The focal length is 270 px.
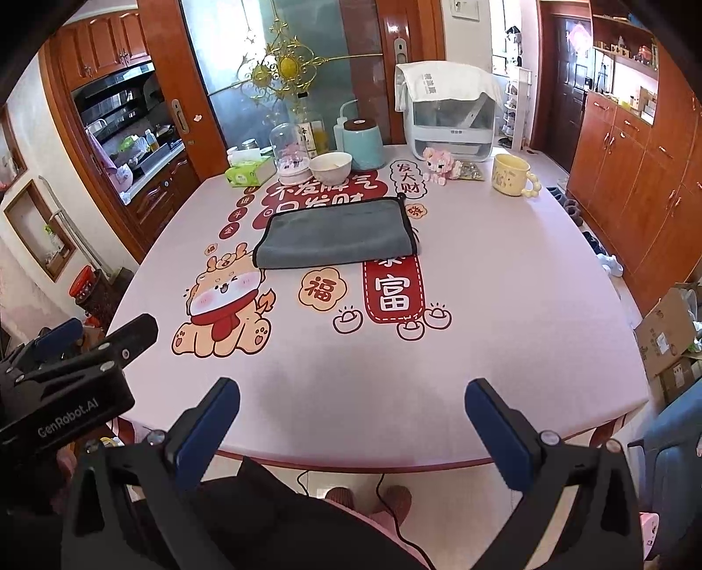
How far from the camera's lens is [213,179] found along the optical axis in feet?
2.783

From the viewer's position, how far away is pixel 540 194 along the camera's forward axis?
0.547 meters

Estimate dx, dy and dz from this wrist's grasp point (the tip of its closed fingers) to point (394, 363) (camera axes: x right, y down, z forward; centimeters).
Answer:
(5.5, 4.6, 22.0)

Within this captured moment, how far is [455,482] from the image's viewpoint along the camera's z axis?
79.9 centimetres

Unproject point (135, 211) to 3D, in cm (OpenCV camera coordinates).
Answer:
(-130.1, -54.4, 115.4)

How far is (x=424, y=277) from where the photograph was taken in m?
0.428

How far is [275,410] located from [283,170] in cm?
61.7

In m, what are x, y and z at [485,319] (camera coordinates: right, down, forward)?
(0.199, 0.028, 0.366)

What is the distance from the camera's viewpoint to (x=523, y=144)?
234.4cm

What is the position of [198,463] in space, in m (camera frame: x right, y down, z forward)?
(-0.052, 0.055, 0.068)

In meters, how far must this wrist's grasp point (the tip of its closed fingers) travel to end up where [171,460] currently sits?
0.092

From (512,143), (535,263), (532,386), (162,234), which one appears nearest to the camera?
(532,386)

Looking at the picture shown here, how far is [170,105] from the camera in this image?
630mm

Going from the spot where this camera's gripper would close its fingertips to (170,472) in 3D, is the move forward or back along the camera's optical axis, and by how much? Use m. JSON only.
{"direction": "back", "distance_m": 0.075}

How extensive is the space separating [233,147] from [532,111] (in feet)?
10.422

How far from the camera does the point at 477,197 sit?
1.806 ft

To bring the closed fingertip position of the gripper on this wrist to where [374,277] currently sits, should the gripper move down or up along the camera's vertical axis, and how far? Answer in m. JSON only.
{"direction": "up", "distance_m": 0.076}

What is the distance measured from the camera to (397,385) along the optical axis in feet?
1.085

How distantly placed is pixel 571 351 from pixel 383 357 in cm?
29.9

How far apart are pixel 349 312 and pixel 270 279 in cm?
16.9

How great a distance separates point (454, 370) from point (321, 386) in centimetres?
17.8

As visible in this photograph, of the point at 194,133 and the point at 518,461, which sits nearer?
the point at 518,461

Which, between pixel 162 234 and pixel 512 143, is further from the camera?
pixel 512 143

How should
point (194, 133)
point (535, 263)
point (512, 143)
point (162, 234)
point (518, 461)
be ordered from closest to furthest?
point (518, 461) < point (535, 263) < point (162, 234) < point (194, 133) < point (512, 143)

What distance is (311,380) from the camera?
350 millimetres

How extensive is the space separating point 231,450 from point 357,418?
0.185 meters
